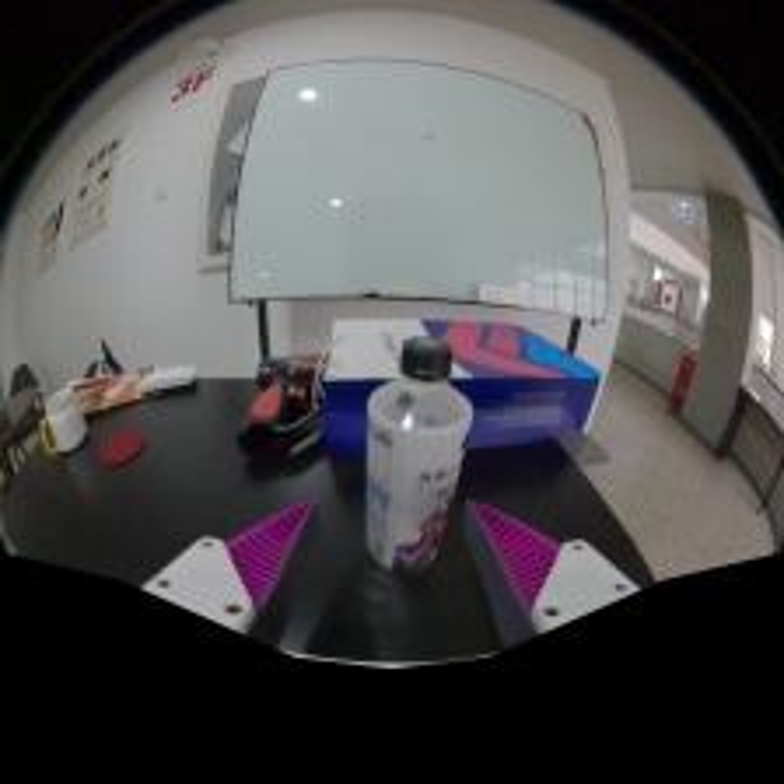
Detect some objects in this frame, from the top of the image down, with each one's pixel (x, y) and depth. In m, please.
1. whiteboard: [358, 176]; 0.676 m
2. white plastic object: [176, 376]; 0.487 m
3. blue cardboard box: [519, 386]; 0.374 m
4. black and red device: [285, 418]; 0.375 m
5. plastic bottle: [418, 425]; 0.170 m
6. white plastic object: [204, 579]; 0.070 m
7. white plastic object: [582, 579]; 0.071 m

